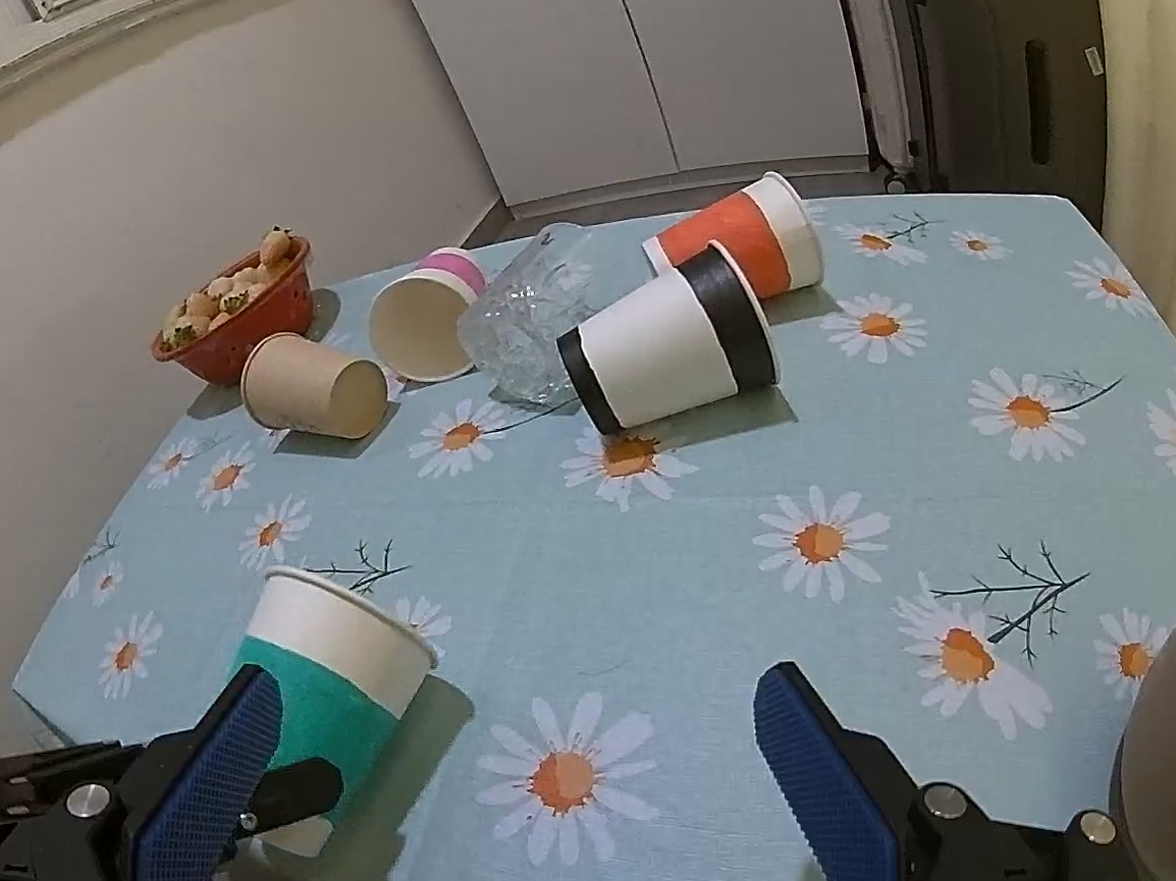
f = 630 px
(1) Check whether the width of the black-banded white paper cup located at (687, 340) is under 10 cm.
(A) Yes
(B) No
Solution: A
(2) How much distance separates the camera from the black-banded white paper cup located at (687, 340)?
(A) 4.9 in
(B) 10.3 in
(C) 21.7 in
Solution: B
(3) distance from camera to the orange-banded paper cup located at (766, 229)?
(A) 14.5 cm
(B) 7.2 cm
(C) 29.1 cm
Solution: C
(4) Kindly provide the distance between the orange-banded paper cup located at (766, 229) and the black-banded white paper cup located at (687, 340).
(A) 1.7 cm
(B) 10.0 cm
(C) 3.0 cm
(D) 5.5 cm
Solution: B
